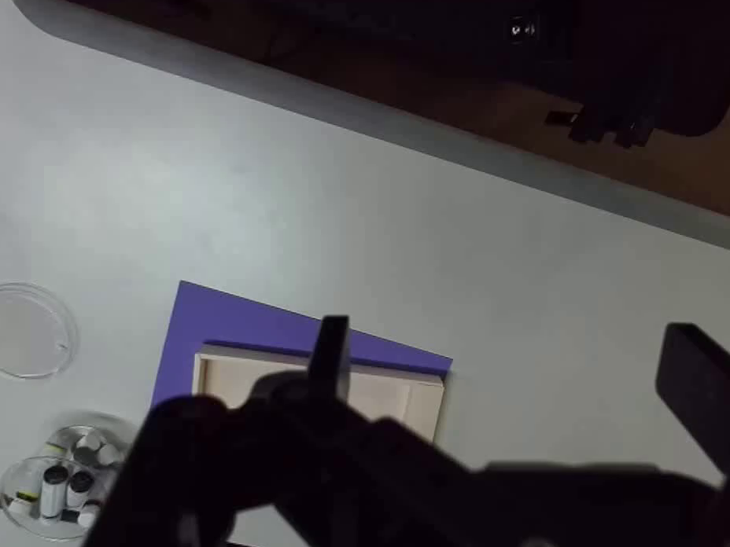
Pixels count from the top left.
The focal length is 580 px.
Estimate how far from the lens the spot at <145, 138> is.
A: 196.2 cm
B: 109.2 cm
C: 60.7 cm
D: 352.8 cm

C

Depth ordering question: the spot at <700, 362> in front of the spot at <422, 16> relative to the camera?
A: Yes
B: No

A

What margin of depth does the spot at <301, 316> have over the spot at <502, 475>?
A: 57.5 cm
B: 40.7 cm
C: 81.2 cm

A

